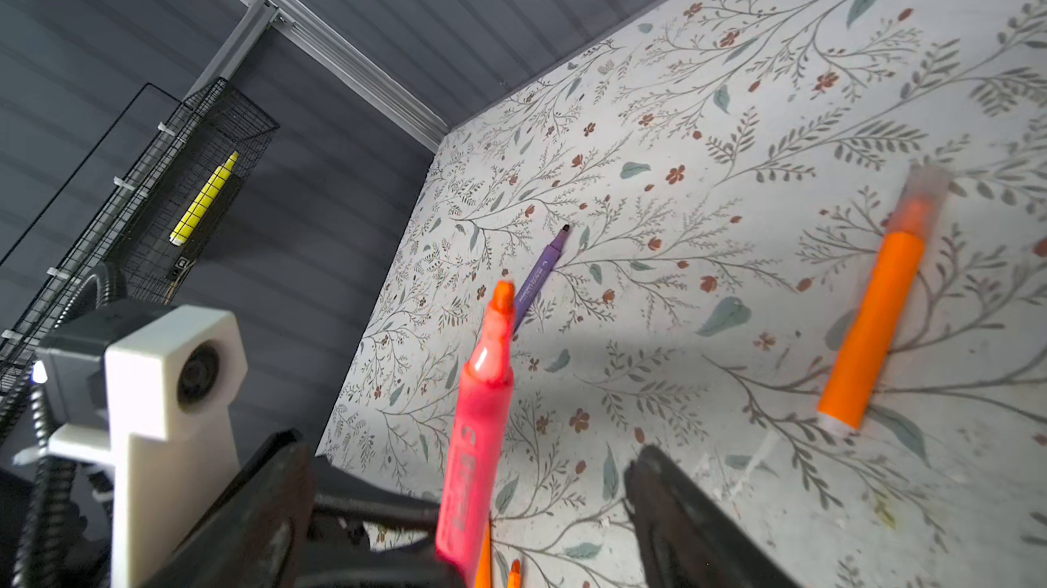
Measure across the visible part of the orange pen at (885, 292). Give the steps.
True size ≈ 13.8 cm
Opposite edges: (832, 432), (934, 166)
Apparent size = √((934 - 832)² + (432 - 166)²) = 285 px
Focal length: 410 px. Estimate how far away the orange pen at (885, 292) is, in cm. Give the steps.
Depth = focal length · true size / apparent size = 410 · 13.8 / 285 = 19.9 cm
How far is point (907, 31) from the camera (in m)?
0.254
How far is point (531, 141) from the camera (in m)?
0.547
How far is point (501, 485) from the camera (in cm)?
32.9
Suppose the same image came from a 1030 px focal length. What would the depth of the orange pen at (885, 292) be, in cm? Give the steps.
Depth = focal length · true size / apparent size = 1030 · 13.8 / 285 = 49.9 cm
